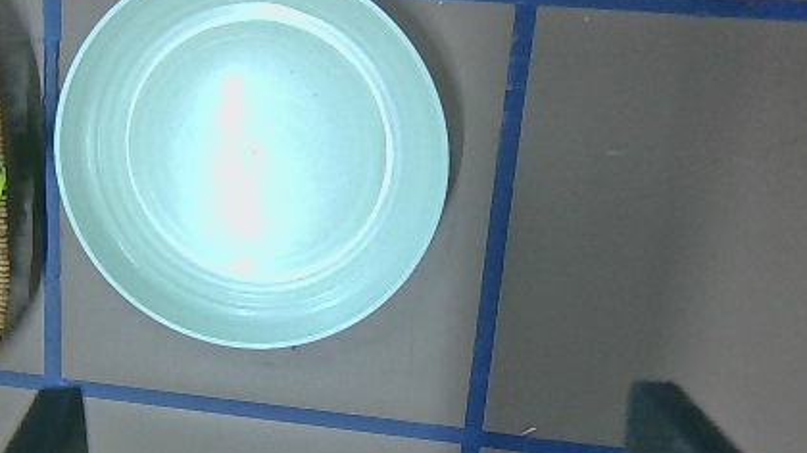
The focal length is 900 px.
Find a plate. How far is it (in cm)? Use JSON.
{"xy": [250, 148], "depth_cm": 45.7}
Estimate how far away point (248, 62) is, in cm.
44.6
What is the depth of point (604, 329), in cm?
46.0
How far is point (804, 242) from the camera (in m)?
0.435
